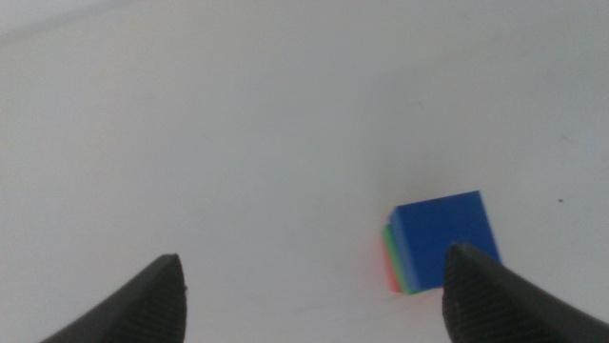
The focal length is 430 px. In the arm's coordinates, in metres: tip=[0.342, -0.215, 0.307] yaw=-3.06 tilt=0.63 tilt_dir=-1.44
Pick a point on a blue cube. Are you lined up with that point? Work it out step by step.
Blue cube: pixel (445, 232)
Going straight down, the gripper lands at: (324, 286)
Offset right in the image: about 0.072 m
Offset up in the image: about 0.028 m
Image right, in the arm's axes = (cos(yaw), sin(yaw)) = (cos(-3.06), sin(-3.06)) = (-0.997, -0.082)
Image up, in the arm's axes = (-sin(yaw), cos(yaw)) = (0.082, -0.997)
Move = offset right * image right + offset up * image up = 0.072 * (-0.997, -0.082) + 0.028 * (0.082, -0.997) = (-0.069, -0.034) m
Goal = tip + move = (0.342, -0.215) + (-0.069, -0.034) = (0.273, -0.249) m
Length of the move = sqrt((-0.069)^2 + (-0.034)^2) = 0.077 m
Lined up (within 0.02 m)? 0.077 >= 0.02, so no
